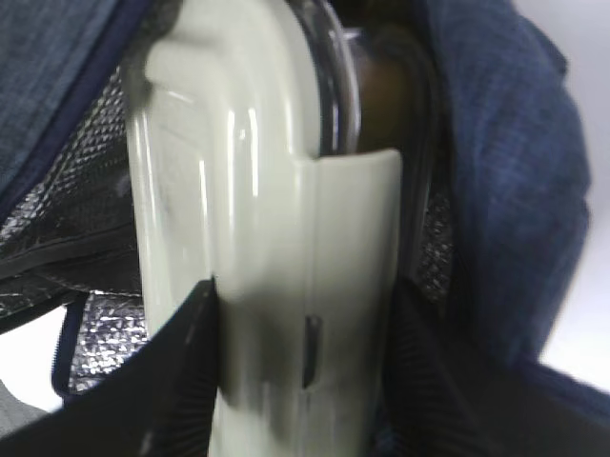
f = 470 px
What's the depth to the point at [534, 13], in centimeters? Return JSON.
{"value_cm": 21.4}
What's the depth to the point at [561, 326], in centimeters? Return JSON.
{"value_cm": 20.4}
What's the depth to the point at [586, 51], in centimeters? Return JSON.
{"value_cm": 20.3}
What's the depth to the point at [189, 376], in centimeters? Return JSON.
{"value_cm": 7.5}
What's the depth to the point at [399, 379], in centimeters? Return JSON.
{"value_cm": 9.3}
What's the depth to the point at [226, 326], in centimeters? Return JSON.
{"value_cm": 10.2}
